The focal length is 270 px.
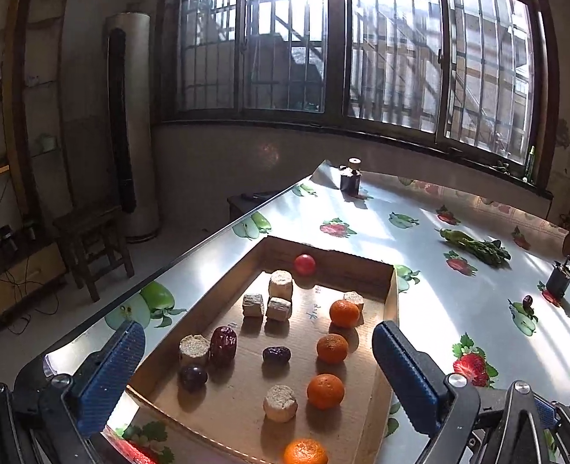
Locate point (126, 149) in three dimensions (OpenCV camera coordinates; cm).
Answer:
(-104.6, -56.9, 151.8)

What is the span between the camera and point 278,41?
1.382m

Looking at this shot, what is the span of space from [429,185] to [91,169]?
1932mm

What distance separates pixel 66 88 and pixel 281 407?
199.0cm

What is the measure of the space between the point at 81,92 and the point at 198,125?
880 millimetres

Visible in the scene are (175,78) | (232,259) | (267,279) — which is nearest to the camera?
(267,279)

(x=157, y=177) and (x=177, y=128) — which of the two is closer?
(x=177, y=128)

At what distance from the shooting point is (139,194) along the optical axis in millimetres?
1717

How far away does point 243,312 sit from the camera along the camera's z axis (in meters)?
0.294

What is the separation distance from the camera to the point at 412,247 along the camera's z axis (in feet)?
1.617

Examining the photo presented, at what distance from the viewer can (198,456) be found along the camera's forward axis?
151 mm

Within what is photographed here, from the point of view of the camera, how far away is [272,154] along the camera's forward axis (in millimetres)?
1546

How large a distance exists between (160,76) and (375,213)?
1925 millimetres

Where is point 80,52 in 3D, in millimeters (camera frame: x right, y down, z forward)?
(-1282, -1207, 1076)

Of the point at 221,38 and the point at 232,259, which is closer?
the point at 232,259

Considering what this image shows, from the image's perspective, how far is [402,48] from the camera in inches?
44.84

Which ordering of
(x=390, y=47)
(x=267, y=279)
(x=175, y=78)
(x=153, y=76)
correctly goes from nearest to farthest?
(x=267, y=279), (x=390, y=47), (x=153, y=76), (x=175, y=78)

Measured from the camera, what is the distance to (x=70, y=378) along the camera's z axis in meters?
0.053

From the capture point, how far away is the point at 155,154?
189.3cm

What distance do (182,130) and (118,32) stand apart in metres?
0.897

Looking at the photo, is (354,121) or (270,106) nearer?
(354,121)

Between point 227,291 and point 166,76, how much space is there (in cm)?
206.5

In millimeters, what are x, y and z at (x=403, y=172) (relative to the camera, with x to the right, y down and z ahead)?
(622, -312, 1286)
